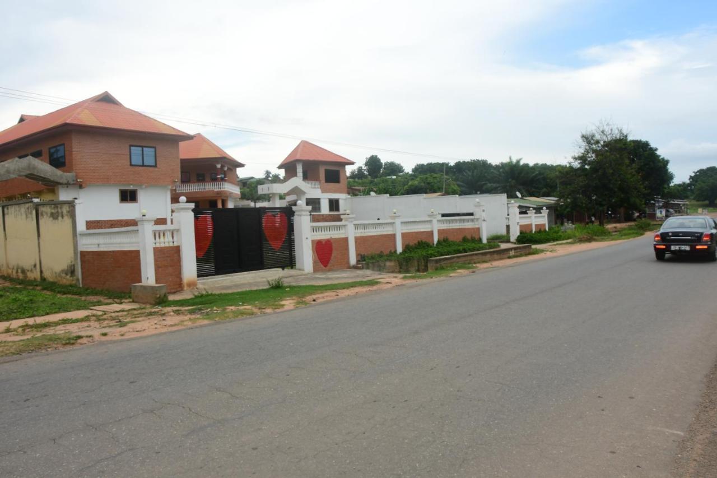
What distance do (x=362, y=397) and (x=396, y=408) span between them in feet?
1.44

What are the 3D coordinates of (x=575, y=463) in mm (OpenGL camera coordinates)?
(1543, -1597, -3740)

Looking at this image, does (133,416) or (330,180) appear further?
(330,180)

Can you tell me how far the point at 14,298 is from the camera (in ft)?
39.6

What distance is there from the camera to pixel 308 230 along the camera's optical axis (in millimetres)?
17281

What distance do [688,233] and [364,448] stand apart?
653 inches

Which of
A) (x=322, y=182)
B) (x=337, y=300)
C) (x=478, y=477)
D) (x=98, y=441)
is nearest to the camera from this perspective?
(x=478, y=477)

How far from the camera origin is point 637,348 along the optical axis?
673 cm

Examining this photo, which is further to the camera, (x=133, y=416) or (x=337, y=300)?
(x=337, y=300)

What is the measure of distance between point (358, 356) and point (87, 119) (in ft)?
91.8

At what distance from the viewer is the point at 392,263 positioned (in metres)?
19.3

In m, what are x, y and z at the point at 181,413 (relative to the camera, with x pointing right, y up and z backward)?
(-1.60, -1.58, -4.74)

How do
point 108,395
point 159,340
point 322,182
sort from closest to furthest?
point 108,395 → point 159,340 → point 322,182

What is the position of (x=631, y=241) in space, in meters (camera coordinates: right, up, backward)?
(16.03, -0.13, -30.80)

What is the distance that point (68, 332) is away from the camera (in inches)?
356

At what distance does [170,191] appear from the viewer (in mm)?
35094

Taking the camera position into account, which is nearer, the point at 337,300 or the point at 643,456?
the point at 643,456

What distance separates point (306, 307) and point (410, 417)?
6.42 metres

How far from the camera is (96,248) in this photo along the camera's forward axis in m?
14.0

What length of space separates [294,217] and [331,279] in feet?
9.21

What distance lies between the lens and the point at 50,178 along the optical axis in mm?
20594

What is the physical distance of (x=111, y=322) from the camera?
9.97 m

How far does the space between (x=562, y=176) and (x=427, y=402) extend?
4367 centimetres
